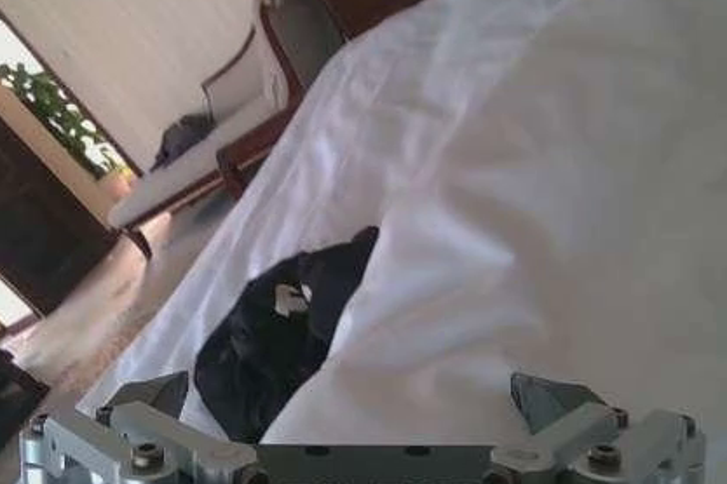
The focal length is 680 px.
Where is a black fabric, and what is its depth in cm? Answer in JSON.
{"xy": [269, 345], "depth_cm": 61.6}
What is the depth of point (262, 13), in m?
3.157
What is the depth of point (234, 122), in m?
3.819
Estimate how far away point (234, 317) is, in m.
0.665
